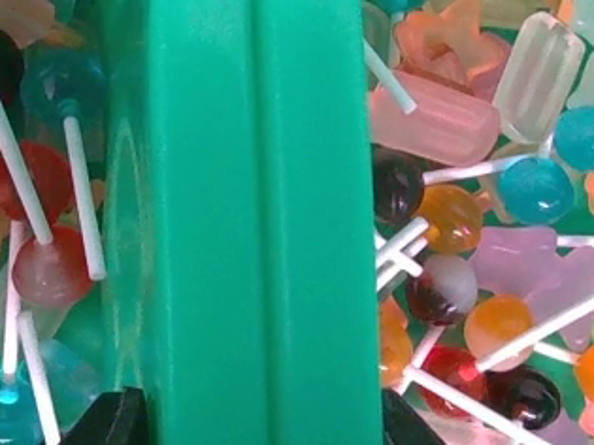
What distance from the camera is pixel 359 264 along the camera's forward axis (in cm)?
8.2

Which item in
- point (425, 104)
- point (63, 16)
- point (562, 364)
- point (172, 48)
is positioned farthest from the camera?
point (562, 364)

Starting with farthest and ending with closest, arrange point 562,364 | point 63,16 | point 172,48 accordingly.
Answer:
1. point 562,364
2. point 63,16
3. point 172,48

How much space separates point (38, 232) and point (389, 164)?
0.255 feet

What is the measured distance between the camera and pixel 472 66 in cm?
18.4

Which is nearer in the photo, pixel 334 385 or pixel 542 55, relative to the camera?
pixel 334 385

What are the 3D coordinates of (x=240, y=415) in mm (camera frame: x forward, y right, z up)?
(78, -6, -20)

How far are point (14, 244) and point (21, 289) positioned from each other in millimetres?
10

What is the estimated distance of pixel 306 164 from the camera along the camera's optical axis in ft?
0.27

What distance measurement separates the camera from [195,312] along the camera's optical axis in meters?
0.08

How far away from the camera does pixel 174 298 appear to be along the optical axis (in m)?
0.08

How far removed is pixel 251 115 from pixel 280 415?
0.105 ft

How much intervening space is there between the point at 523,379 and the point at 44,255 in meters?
0.12

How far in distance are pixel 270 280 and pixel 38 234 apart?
0.256 ft

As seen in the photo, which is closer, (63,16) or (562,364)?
(63,16)

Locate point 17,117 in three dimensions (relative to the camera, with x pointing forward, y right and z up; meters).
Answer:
(0.146, -0.057, 0.021)

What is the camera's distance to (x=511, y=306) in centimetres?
18.7

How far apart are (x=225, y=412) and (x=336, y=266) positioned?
1.9cm

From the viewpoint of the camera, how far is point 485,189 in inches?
7.38

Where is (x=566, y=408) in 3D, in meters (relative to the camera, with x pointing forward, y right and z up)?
(0.203, 0.071, -0.048)

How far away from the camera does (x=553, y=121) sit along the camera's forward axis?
0.19 m

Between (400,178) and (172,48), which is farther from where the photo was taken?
(400,178)

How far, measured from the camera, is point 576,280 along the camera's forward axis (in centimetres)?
19.6
